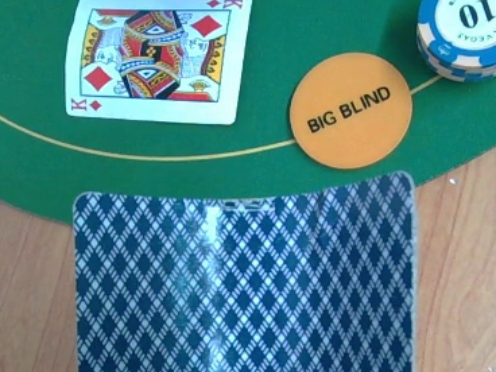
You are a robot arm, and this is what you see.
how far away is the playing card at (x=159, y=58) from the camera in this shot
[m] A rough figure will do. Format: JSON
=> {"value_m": 0.24}
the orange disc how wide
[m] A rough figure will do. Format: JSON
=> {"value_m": 0.05}
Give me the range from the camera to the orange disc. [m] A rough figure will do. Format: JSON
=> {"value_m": 0.22}
